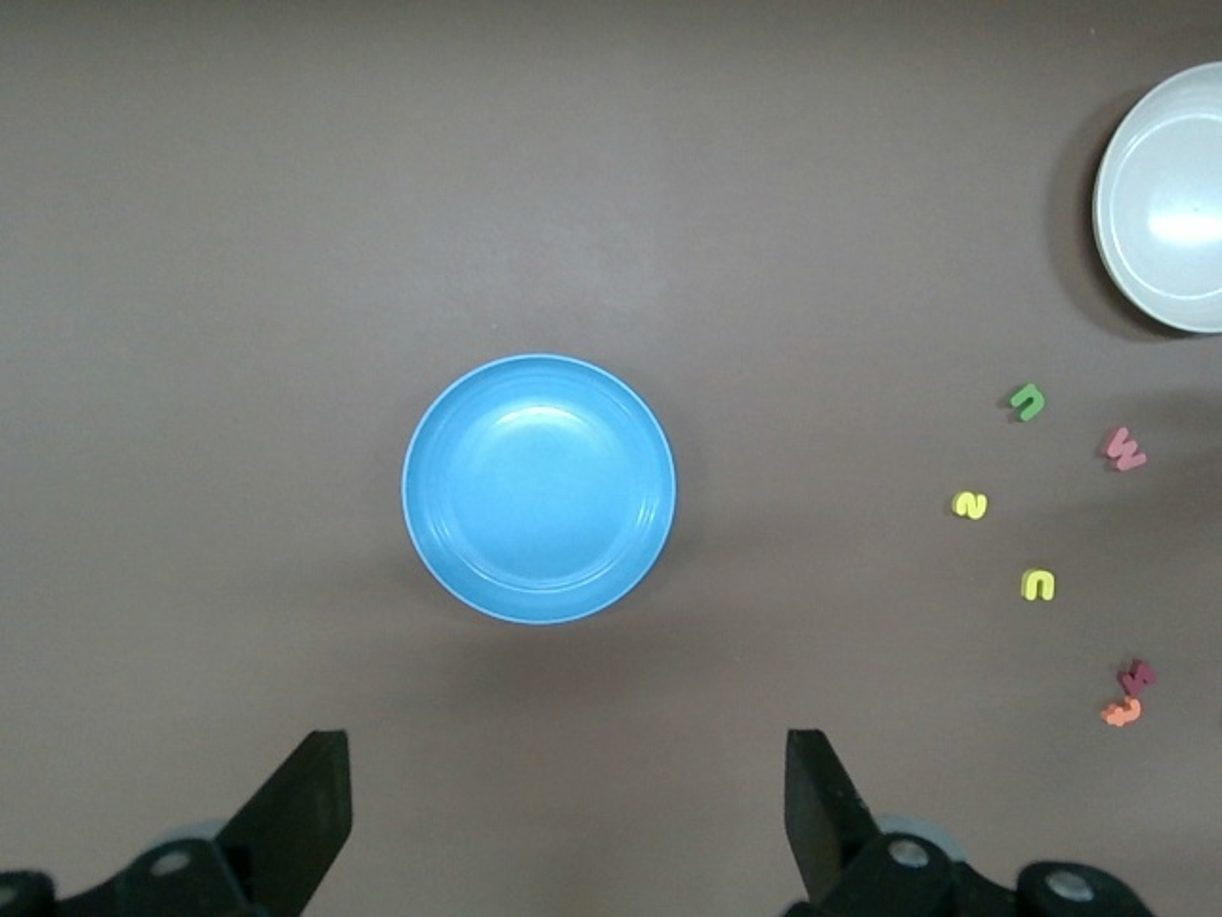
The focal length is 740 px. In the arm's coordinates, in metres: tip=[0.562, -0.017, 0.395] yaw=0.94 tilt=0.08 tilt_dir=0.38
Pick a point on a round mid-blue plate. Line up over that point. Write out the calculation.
Round mid-blue plate: at (541, 467)
Spot straight below the gripper: (570, 483)
Gap right in the image ≈ -0.021 m
Gap up in the image ≈ 0.013 m
Image right, in the arm's axes = (cos(yaw), sin(yaw)) = (cos(0.94), sin(0.94)) = (0.590, 0.808)
Image up, in the arm's axes = (-sin(yaw), cos(yaw)) = (-0.808, 0.590)
Move = gap right × image right + gap up × image up = -0.021 × (0.590, 0.808) + 0.013 × (-0.808, 0.590) = (-0.023, -0.009) m
New position = tip + move = (0.562, -0.017) + (-0.023, -0.009) = (0.539, -0.026) m
Length of the move = √((-0.023)² + (-0.009)²) = 0.025 m
Lined up to begin with (within 0.02 m)? 0.025 ≥ 0.02, so no
